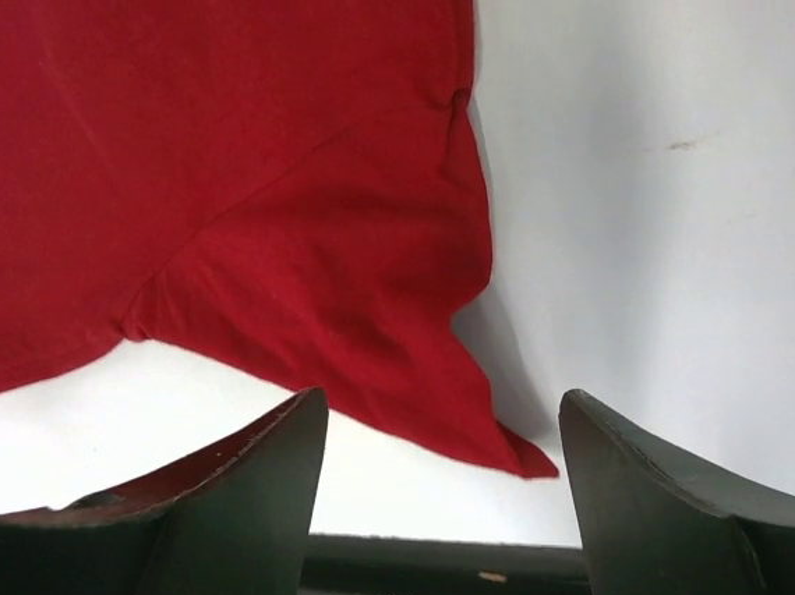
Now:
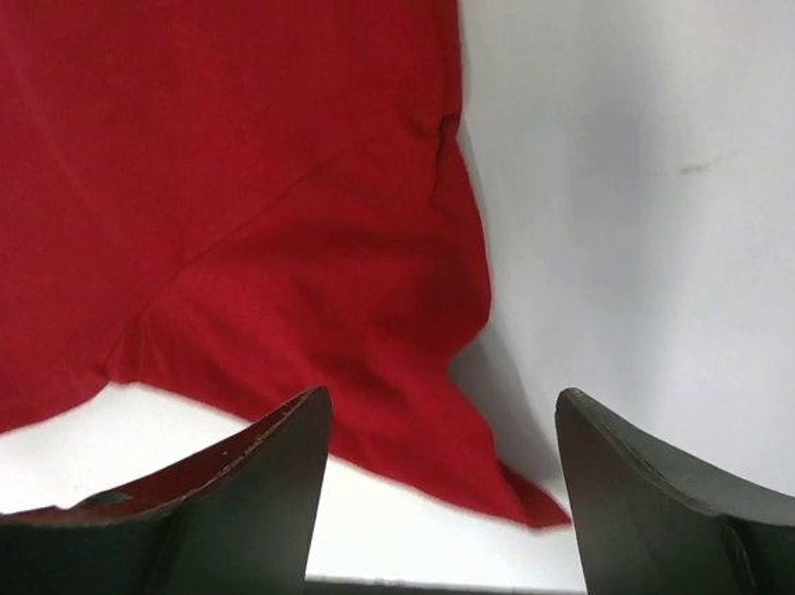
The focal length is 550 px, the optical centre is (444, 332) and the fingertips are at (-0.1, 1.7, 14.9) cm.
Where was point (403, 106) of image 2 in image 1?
[419, 79]
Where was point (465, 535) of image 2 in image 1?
[458, 490]
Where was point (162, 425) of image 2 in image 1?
[175, 379]
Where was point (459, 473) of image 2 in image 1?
[457, 426]
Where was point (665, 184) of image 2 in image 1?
[656, 159]
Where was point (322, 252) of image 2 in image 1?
[337, 215]
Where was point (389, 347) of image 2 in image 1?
[397, 307]
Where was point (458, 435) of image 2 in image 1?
[457, 388]
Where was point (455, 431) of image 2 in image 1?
[454, 384]
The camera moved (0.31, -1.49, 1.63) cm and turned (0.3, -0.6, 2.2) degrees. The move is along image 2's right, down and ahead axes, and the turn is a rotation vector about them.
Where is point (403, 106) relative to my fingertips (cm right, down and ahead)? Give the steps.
Same point in image 1: (419, 79)
Lens distortion: small
Without the rotation = (419, 79) rotated by (-0.3, 0.6, -2.2) degrees = (415, 84)
Disparity in y = 84 − 106 = -22 px
Pixels from centre = 84 − 332 = -248 px
Depth = (focal length × move down − pixels from centre × move ahead) ÷ disparity = (550 × (-1.49) − (-248) × 1.63) ÷ (-22) = (-819.5 − (-404.24)) ÷ (-22) = -415.26 ÷ (-22) = 18.9 cm
Right of the camera = (x − centre x) × depth ÷ focal length = (403 − 444) × 18.9 ÷ 550 = -1.4 cm
Down from the camera = (y − centre y) × depth ÷ focal length = (106 − 332) × 18.9 ÷ 550 = -7.8 cm
From the fingertips = (right, down, depth) − fingertips = (-1.4, -7.8, 18.9) − (-0.1, 1.7, 14.9) = (-1.3, -9.5, 4.0) cm
Between the fingers? no
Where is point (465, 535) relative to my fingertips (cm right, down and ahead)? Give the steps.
Same point in image 1: (458, 490)
Lens distortion: small
Without the rotation = (458, 490) rotated by (-0.3, 0.6, -2.2) degrees = (470, 492)
Disparity in y = 492 − 535 = -43 px
Pixels from centre = 492 − 332 = 160 px
Depth = (focal length × move down − pixels from centre × move ahead) ÷ disparity = (550 × (-1.49) − 160 × 1.63) ÷ (-43) = (-819.5 − 260.8) ÷ (-43) = -1080.3 ÷ (-43) = 25.1 cm
Right of the camera = (x − centre x) × depth ÷ focal length = (465 − 444) × 25.1 ÷ 550 = 1.0 cm
Down from the camera = (y − centre y) × depth ÷ focal length = (535 − 332) × 25.1 ÷ 550 = 9.3 cm
From the fingertips = (right, down, depth) − fingertips = (1.0, 9.3, 25.1) − (-0.1, 1.7, 14.9) = (1.1, 7.6, 10.2) cm
Between the fingers? no
